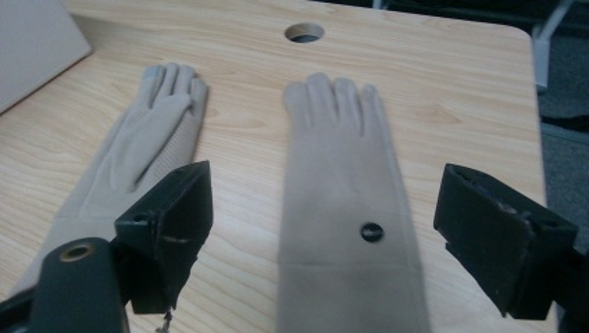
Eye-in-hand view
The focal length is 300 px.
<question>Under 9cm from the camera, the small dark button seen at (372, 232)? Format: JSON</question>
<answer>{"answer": false}</answer>
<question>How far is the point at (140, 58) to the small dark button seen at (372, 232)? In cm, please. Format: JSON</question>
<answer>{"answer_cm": 33.6}</answer>
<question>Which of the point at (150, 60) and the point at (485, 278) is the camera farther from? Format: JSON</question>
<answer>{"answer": "point at (150, 60)"}</answer>
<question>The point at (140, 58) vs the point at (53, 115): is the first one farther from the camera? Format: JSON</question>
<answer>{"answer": true}</answer>
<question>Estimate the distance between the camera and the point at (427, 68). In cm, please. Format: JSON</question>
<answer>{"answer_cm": 31.5}</answer>
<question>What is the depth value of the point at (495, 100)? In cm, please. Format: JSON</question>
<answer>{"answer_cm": 27.9}</answer>
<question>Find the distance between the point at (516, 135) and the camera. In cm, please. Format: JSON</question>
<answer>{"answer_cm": 25.2}</answer>
